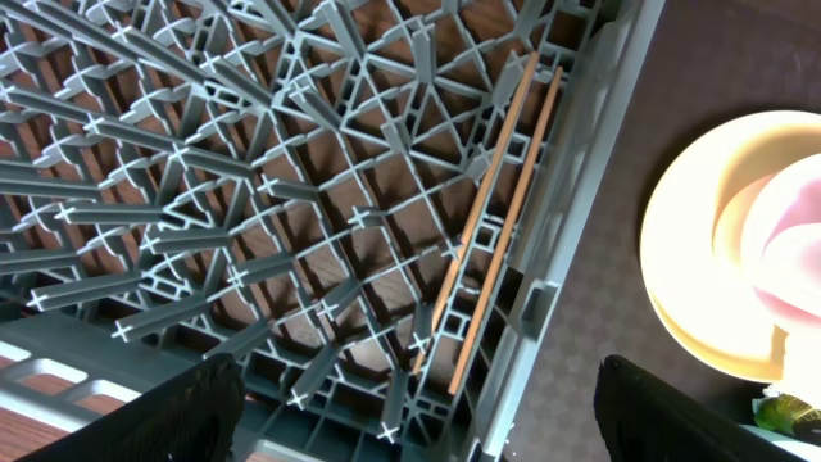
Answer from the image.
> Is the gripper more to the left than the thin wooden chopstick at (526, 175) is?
yep
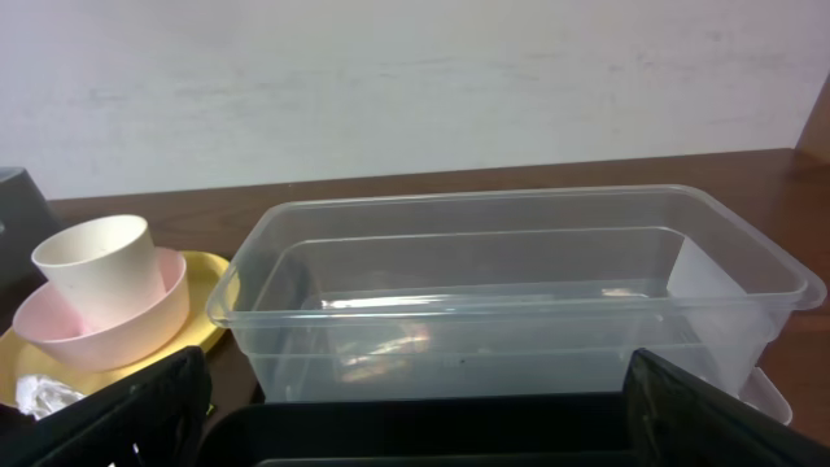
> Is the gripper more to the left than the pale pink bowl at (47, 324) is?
nope
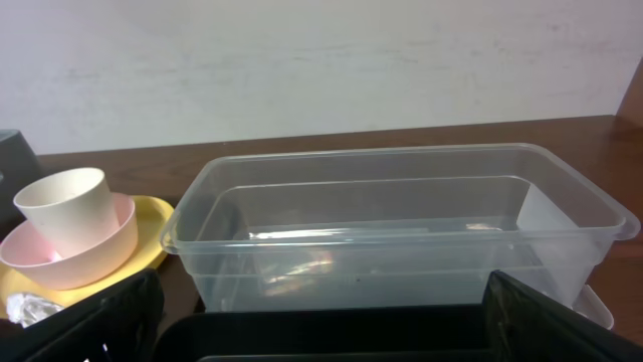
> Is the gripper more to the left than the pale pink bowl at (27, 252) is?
nope
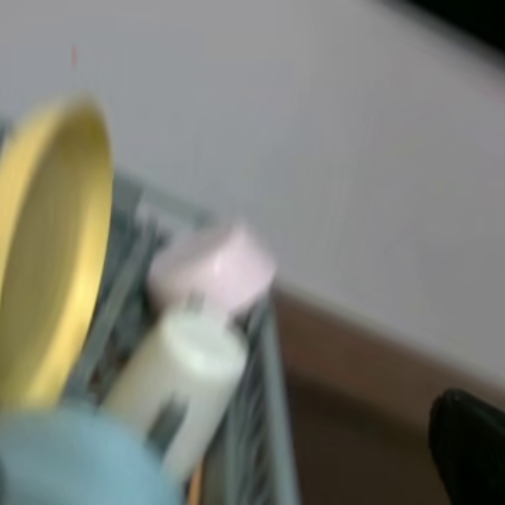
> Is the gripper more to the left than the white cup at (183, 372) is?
nope
